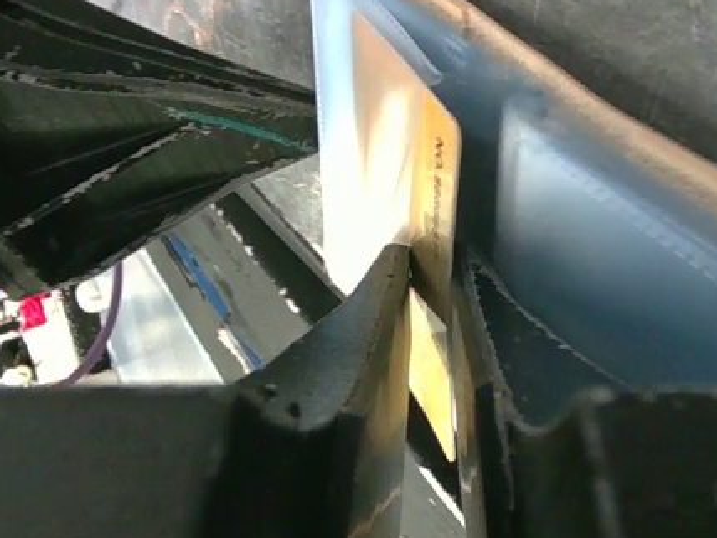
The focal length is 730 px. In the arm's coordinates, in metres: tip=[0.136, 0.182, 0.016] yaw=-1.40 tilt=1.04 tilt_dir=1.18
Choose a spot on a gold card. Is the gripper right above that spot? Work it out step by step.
Gold card: pixel (392, 153)
Where the gripper would land: (470, 243)
Offset right in the picture ~ -0.010 m
Offset up in the picture ~ 0.020 m
Picture right, in the arm's axes = (cos(yaw), sin(yaw)) = (cos(-1.40), sin(-1.40)) = (0.170, -0.985)
Picture up, in the arm's axes = (-sin(yaw), cos(yaw)) = (0.985, 0.170)
Move = offset right * picture right + offset up * picture up = -0.010 * (0.170, -0.985) + 0.020 * (0.985, 0.170) = (0.018, 0.013) m
New position = tip + move = (0.136, 0.182) + (0.018, 0.013) = (0.154, 0.195) m
Distance to move = sqrt(0.018**2 + 0.013**2) = 0.022 m
Lined up (within 0.02 m)? 0.022 >= 0.02, so no
